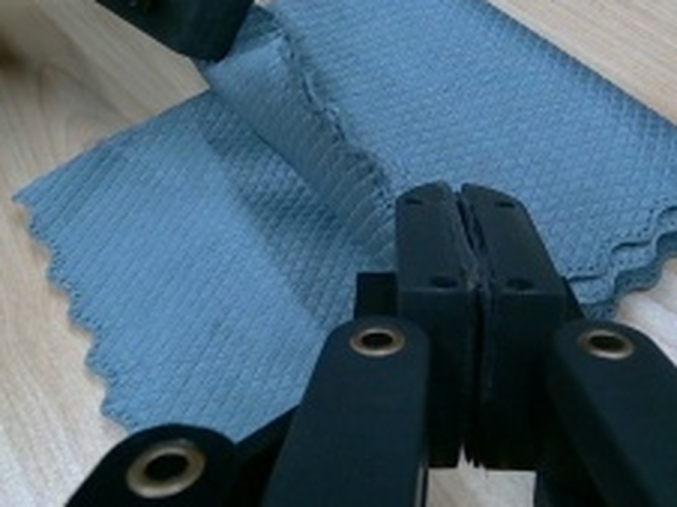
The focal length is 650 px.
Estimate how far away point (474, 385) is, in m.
0.080
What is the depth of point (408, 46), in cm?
17.2
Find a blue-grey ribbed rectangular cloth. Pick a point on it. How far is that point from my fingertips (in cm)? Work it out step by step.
Where the fingertips would meet: pixel (451, 256), depth ≈ 11.2 cm
Blue-grey ribbed rectangular cloth: pixel (214, 223), depth ≈ 16.3 cm
Forward = object depth - fingertip depth = 16.3 - 11.2 = 5.1 cm
Right of the fingertips ≈ -5.5 cm
Down from the fingertips ≈ -0.5 cm
Distance = √(forward² + right² + down²) = √(5.1² + (-5.5)² + (-0.5)²) = 7.5 cm
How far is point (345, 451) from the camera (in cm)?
5.5
